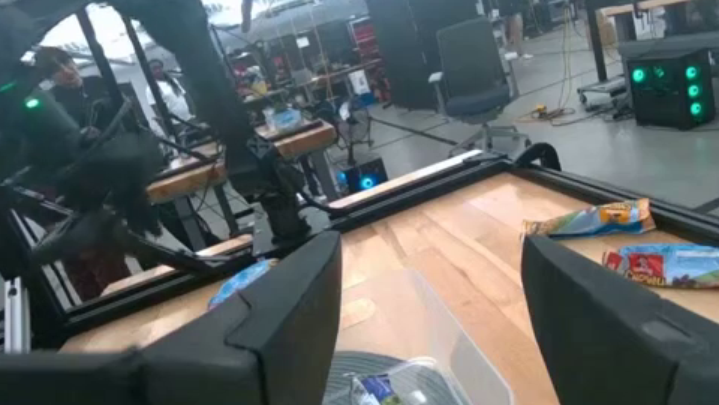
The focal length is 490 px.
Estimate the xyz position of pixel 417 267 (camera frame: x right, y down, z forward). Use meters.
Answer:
(0.071, 0.078, 0.587)

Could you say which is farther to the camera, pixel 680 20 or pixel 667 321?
pixel 680 20

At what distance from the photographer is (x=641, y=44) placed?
3.397 meters

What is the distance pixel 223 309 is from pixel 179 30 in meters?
0.633

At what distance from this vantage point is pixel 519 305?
0.443 m

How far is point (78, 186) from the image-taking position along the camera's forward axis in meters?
0.495

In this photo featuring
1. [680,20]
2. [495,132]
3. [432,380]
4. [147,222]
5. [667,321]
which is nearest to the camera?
[667,321]

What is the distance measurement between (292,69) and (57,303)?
4542 mm

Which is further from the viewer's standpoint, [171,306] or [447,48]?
[447,48]

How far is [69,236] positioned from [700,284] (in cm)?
55.6

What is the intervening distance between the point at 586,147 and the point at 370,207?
3.108 m

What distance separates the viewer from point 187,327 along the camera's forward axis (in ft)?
0.217

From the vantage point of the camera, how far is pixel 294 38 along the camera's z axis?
4.952 metres

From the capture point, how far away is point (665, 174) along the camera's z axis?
2.605m

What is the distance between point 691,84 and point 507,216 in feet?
10.561

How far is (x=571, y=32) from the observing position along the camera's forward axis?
488.4cm

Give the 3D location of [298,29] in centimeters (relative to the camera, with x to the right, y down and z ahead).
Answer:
(-62.3, -180.4, 495.6)

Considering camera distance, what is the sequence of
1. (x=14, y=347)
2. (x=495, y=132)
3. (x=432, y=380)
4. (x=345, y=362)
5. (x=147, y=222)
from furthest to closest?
(x=495, y=132) > (x=14, y=347) > (x=147, y=222) > (x=345, y=362) > (x=432, y=380)

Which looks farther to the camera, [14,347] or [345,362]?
[14,347]

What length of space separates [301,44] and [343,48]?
439 mm

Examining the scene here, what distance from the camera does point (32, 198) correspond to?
2.260 feet

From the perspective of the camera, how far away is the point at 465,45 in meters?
3.390

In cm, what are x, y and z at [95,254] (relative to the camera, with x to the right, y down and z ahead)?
(-25.3, 4.9, 48.0)
